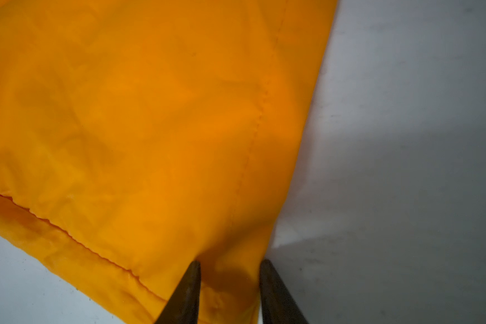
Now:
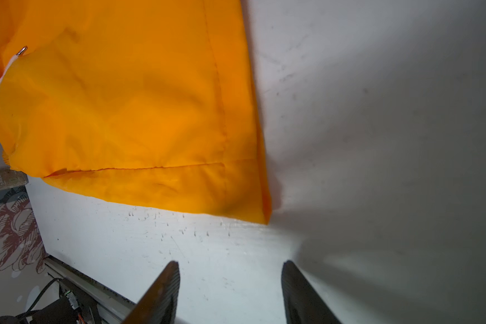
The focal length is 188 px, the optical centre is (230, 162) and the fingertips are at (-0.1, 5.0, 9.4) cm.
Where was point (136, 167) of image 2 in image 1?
[103, 255]
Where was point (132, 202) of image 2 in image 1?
[86, 293]
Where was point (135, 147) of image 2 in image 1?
[112, 235]
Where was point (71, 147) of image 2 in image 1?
[5, 166]
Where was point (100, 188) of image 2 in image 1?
[39, 249]
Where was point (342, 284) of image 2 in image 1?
out of view
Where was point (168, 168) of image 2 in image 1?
[146, 288]
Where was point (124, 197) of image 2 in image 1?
[74, 280]
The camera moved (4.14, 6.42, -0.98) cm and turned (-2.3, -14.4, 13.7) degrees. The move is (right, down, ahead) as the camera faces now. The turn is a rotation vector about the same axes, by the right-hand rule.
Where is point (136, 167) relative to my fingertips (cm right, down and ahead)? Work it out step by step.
Match in image 1: (103, 255)
Lens distortion: small
With the camera's turn undone = (103, 255) rotated by (2.3, 14.4, -13.7) degrees = (185, 255)
Parallax in y = 255 - 167 = 88 px
Pixels from centre = 255 - 162 = 93 px
Depth = (focal length · move down - pixels from centre · move ahead) / parallax = (188 · 6.42 - 93 · (-0.98)) / 88 = (1206.96 - (-91.14)) / 88 = 1298.1 / 88 = 14.8 cm
Right of the camera = (x - centre x) · depth / focal length = (136 - 230) · 14.8 / 188 = -7.4 cm
Down from the camera = (y - centre y) · depth / focal length = (167 - 162) · 14.8 / 188 = 0.4 cm
Offset = (right, down, depth) - fingertips = (-7.4, 0.4, 14.8) - (-0.1, 5.0, 9.4) = (-7.3, -4.6, 5.4) cm
Is that point where the fingertips would close? no
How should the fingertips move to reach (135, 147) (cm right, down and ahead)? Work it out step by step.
Match in image 1: (112, 235)
Lens distortion: small
With the camera's turn undone = (112, 235) rotated by (2.3, 14.4, -13.7) degrees = (187, 237)
Parallax in y = 237 - 147 = 90 px
Pixels from centre = 237 - 162 = 75 px
Depth = (focal length · move down - pixels from centre · move ahead) / parallax = (188 · 6.42 - 75 · (-0.98)) / 90 = (1206.96 - (-73.5)) / 90 = 1280.46 / 90 = 14.2 cm
Right of the camera = (x - centre x) · depth / focal length = (135 - 230) · 14.2 / 188 = -7.2 cm
Down from the camera = (y - centre y) · depth / focal length = (147 - 162) · 14.2 / 188 = -1.1 cm
Offset = (right, down, depth) - fingertips = (-7.2, -1.1, 14.2) - (-0.1, 5.0, 9.4) = (-7.1, -6.1, 4.8) cm
Is that point where the fingertips would close? no
